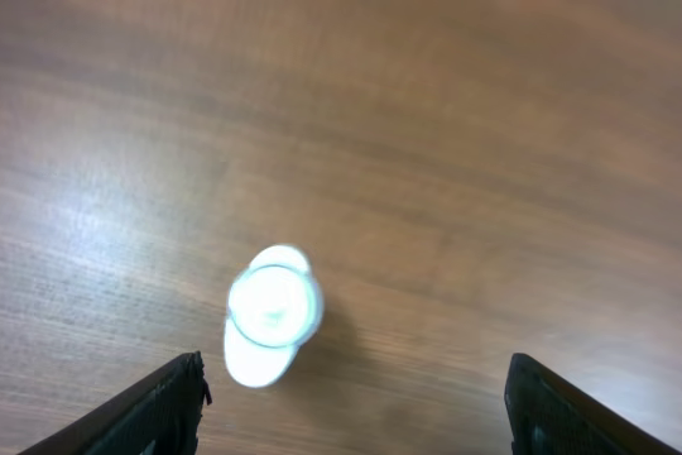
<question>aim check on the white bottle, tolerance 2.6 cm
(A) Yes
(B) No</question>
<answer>(B)</answer>
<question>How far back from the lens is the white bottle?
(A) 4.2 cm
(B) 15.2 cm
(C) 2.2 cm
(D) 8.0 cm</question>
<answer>(B)</answer>
